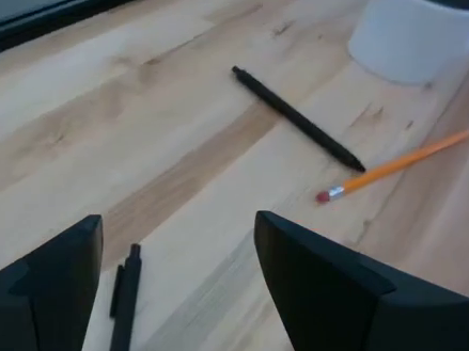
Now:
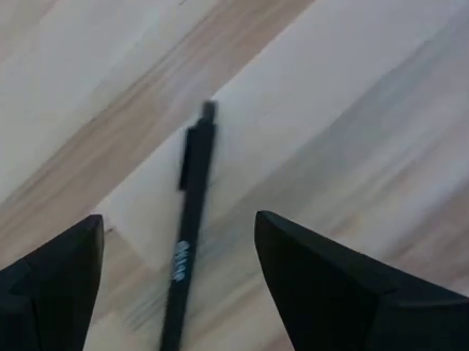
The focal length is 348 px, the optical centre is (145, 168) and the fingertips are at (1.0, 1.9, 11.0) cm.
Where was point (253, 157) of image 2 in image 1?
[168, 290]
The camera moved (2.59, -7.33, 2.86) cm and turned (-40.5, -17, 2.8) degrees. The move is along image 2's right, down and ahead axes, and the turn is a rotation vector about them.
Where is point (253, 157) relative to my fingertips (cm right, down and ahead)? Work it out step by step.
In image 1: (168, 290)
Lens distortion: small
With the camera's turn undone = (168, 290) rotated by (40.5, 17, -2.8) degrees = (283, 26)
Parallax in y = 26 - 157 = -131 px
Pixels from centre = 26 - 168 = -142 px
Depth = (focal length * move down - pixels from centre * move ahead) / parallax = (348 * (-7.33) - (-142) * 2.86) / (-131) = (-2550.84 - (-406.12)) / (-131) = -2144.72 / (-131) = 16.4 cm
Right of the camera = (x - centre x) * depth / focal length = (253 - 145) * 16.4 / 348 = 5.1 cm
Down from the camera = (y - centre y) * depth / focal length = (157 - 168) * 16.4 / 348 = -0.5 cm
From the fingertips = (right, down, depth) - fingertips = (5.1, -0.5, 16.4) - (1.0, 1.9, 11.0) = (4.1, -2.4, 5.4) cm
Would the fingertips close on that exact spot? no
